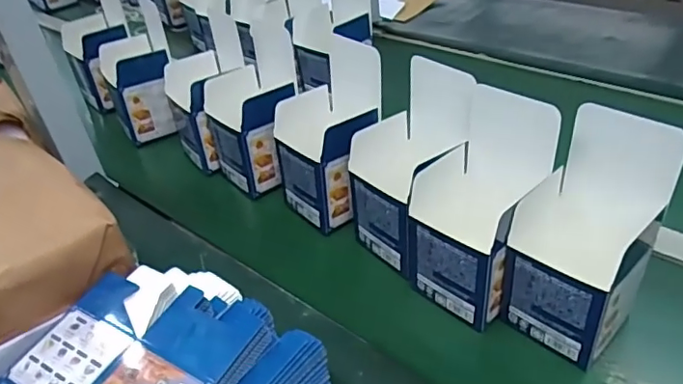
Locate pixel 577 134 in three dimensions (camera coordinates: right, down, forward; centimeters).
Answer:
(18.4, -4.5, 43.2)

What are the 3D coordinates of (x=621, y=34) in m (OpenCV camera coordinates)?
(0.433, -0.244, 0.856)

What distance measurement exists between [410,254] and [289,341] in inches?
5.73

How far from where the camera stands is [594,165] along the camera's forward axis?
0.42 m

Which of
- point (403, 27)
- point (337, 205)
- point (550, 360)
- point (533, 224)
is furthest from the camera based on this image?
point (403, 27)

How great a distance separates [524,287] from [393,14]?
0.69 meters

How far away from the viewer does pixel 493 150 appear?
1.585ft

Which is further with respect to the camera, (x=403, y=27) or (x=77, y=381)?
(x=403, y=27)

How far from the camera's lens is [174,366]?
39.2 cm

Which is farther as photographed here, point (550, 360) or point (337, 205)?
point (337, 205)

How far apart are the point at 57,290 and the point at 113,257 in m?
0.05

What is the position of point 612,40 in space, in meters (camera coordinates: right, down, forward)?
(0.416, -0.234, 0.851)

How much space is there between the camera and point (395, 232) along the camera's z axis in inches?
20.29

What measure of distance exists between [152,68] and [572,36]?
2.103 feet

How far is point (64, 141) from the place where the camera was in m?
0.65

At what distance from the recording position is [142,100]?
73.6 cm

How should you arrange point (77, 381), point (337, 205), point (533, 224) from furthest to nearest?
point (337, 205) → point (533, 224) → point (77, 381)

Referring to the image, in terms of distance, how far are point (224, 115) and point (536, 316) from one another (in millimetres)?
410

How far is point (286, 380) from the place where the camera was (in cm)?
40.3

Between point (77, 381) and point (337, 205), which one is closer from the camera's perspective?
point (77, 381)

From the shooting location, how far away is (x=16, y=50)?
0.58 m

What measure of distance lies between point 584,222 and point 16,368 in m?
0.44

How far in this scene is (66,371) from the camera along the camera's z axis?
15.83 inches
